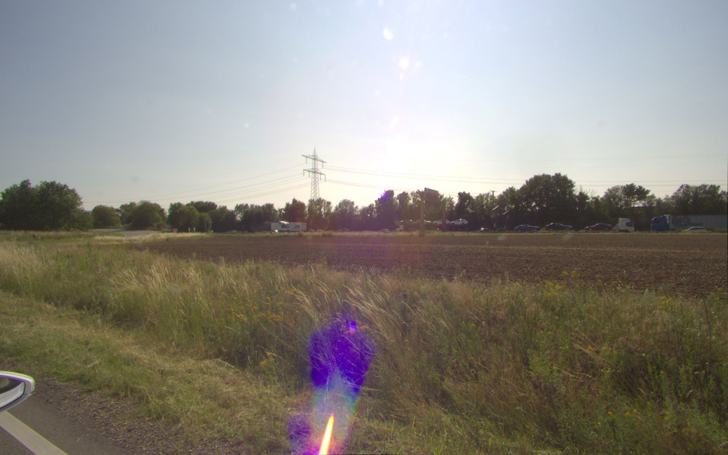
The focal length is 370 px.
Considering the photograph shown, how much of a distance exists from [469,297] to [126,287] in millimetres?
8172

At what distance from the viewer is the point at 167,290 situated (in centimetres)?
721

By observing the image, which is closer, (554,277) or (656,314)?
(656,314)

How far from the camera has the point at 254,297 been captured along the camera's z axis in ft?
23.5

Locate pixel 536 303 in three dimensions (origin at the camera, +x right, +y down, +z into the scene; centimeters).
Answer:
(255, 99, 553)

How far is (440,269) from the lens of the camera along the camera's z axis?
1133 centimetres

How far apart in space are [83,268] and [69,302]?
11.5 ft

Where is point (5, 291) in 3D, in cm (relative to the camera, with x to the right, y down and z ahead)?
(-1012, 155, 1048)

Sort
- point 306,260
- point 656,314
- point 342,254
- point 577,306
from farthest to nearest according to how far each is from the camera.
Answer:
1. point 342,254
2. point 306,260
3. point 577,306
4. point 656,314

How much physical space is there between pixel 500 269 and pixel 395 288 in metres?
5.62

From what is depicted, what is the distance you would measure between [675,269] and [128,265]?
15.7 m

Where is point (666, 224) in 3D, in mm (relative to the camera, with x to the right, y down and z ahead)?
(63698, -2060, 78470)

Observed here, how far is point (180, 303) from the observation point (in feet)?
22.8

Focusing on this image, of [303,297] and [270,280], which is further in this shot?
[270,280]

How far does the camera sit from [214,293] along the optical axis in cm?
769

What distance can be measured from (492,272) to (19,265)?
1456cm

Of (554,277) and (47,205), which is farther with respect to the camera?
(47,205)

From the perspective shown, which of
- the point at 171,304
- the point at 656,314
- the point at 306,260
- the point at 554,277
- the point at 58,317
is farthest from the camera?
the point at 306,260

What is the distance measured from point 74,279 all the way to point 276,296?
6.68 metres

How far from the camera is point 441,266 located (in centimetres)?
1194

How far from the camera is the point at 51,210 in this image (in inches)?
3013

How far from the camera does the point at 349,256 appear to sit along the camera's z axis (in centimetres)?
1644

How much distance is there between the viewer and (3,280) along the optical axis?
11.9 meters
